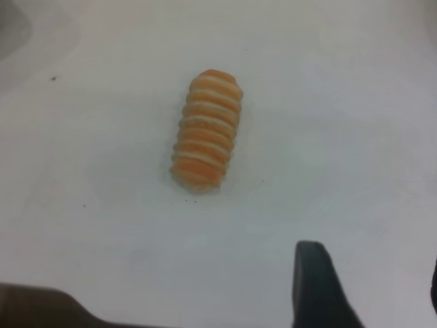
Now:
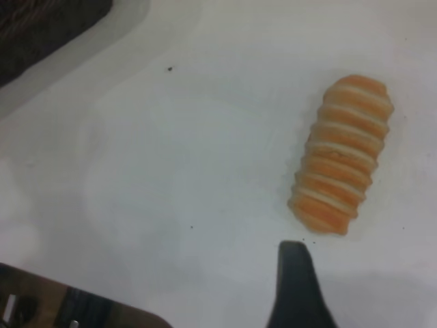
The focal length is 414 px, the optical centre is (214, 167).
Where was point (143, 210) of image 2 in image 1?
[34, 197]
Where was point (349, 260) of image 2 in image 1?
[224, 211]
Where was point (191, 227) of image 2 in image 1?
[84, 205]
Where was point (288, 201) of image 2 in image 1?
[169, 169]
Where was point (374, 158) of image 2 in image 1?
[233, 127]
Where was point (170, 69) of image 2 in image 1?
[54, 78]
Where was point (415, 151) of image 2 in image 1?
[263, 126]
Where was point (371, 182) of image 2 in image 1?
[233, 146]
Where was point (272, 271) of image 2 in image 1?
[162, 231]
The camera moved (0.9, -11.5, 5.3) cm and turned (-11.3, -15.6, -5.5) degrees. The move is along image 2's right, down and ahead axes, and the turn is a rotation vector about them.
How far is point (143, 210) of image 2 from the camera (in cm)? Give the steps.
In image 1: (34, 197)
Lens distortion: small
Without the rotation = (34, 197) rotated by (11.3, 15.6, 5.5) degrees = (158, 104)
Parallax in y = 104 − 210 = -106 px
Pixels from centre = 104 − 167 = -63 px
Depth = (focal length × move down − pixels from centre × move ahead) ÷ parallax = (414 × (-11.5) − (-63) × 5.3) ÷ (-106) = (-4761 − (-333.9)) ÷ (-106) = -4427.1 ÷ (-106) = 41.8 cm
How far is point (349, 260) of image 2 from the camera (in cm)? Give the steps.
In image 1: (224, 211)
Lens distortion: small
Without the rotation = (224, 211) rotated by (11.3, 15.6, 5.5) degrees = (340, 135)
Parallax in y = 135 − 260 = -125 px
Pixels from centre = 135 − 167 = -32 px
Depth = (focal length × move down − pixels from centre × move ahead) ÷ parallax = (414 × (-11.5) − (-32) × 5.3) ÷ (-125) = (-4761 − (-169.6)) ÷ (-125) = -4591.4 ÷ (-125) = 36.7 cm
